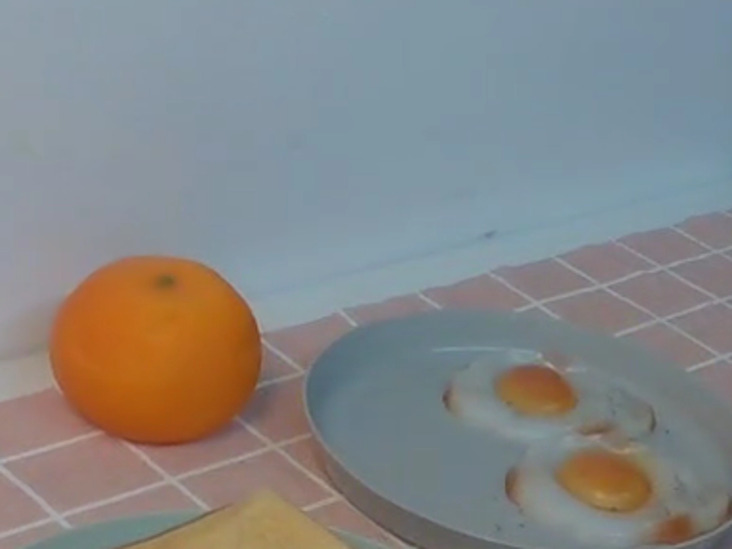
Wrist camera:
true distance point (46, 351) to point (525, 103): 26.5 centimeters.
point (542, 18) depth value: 82.2 centimeters.
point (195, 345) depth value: 65.9 centimeters.
